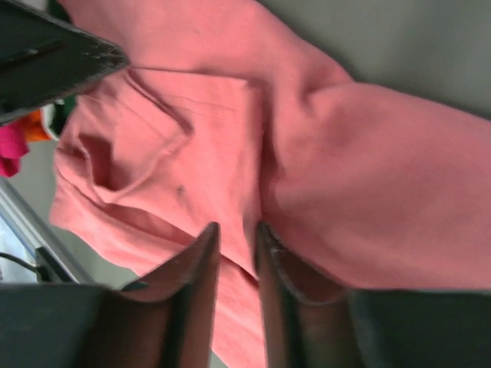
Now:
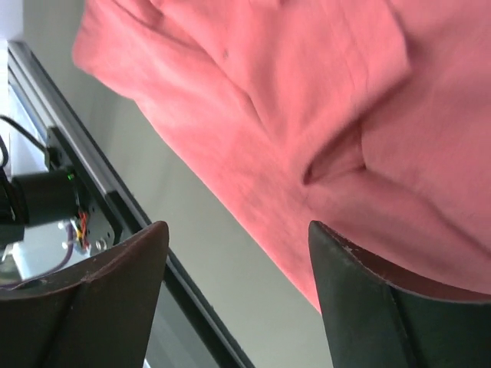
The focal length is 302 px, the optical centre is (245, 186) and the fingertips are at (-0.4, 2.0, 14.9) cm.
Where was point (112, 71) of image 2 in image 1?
[81, 230]
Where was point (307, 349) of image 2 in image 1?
out of view
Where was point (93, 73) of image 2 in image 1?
[68, 227]
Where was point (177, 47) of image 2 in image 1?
[131, 230]
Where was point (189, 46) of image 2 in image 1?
[140, 229]
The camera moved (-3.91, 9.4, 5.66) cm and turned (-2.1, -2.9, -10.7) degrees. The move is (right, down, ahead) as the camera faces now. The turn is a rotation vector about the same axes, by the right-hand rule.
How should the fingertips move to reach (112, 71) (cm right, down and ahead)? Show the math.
In image 1: (81, 230)
Lens distortion: small
Without the rotation = (81, 230) rotated by (2.1, 2.9, 10.7) degrees = (97, 189)
Shift in y = 189 - 71 = 118 px
Pixels from centre = 189 - 186 = 3 px
Depth = (focal length * move down - pixels from centre * move ahead) / shift = (302 * 9.4 - 3 * 5.66) / 118 = (2838.8 - 16.98) / 118 = 2821.82 / 118 = 23.9 cm
Right of the camera ≈ -10.7 cm
Down from the camera ≈ -9.2 cm
Offset = (right, down, depth) - fingertips = (-10.7, -9.2, 23.9) - (-0.4, 2.0, 14.9) = (-10.3, -11.2, 9.0) cm
Would the fingertips close on that exact spot? no
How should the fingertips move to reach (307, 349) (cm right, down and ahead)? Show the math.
In image 1: out of view, so can't triangulate
Depth ≈ 18.3 cm
Right of the camera = (x - centre x) * depth / focal length = (307 - 245) * 18.3 / 302 = 3.8 cm
Down from the camera = (y - centre y) * depth / focal length = (349 - 186) * 18.3 / 302 = 9.9 cm
Offset = (right, down, depth) - fingertips = (3.8, 9.9, 18.3) - (-0.4, 2.0, 14.9) = (4.2, 7.9, 3.4) cm
Would the fingertips close on that exact spot? no
